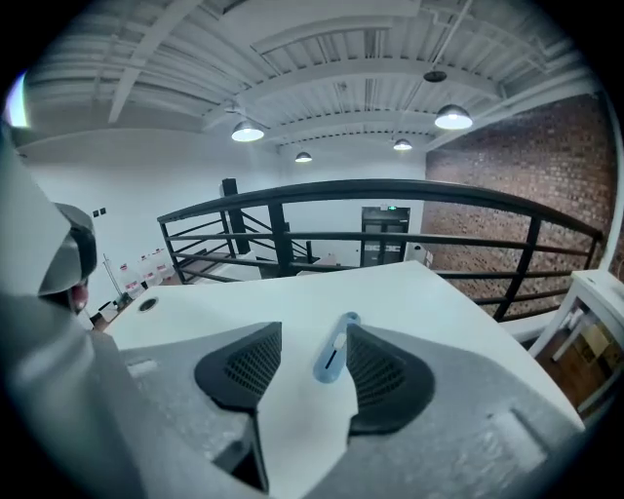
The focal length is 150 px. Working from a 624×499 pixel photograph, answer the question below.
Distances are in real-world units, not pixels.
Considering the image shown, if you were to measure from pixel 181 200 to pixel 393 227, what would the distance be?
23.210ft

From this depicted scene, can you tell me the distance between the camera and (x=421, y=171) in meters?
4.415

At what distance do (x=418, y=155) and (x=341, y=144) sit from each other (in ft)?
9.582

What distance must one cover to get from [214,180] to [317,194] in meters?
3.490

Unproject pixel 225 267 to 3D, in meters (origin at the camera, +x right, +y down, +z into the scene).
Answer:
(-1.169, 0.241, 1.837)

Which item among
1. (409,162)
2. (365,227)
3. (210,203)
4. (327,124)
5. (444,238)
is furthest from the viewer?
(365,227)

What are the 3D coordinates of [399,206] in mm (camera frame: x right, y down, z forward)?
(3493, -1746, 5243)

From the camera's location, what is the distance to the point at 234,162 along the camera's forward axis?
329.7 cm

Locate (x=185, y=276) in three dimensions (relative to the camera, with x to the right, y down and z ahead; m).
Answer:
(-1.499, 0.315, 1.430)

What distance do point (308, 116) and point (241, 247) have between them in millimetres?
3654

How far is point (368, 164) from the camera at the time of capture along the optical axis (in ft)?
15.714

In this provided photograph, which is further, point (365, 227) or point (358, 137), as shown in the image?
point (365, 227)

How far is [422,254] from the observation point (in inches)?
195.89

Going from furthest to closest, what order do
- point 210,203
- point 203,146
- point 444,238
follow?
1. point 203,146
2. point 210,203
3. point 444,238

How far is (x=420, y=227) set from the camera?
5.339 meters

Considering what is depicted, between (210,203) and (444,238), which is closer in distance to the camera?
(444,238)

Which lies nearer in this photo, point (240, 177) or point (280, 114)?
point (280, 114)

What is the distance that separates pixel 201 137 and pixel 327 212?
191.18 inches

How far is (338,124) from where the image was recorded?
10.083ft

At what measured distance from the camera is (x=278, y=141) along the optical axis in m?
4.639

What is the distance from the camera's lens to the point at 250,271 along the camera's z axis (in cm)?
228.5

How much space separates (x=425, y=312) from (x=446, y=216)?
510.9 cm

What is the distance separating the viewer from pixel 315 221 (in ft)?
20.477
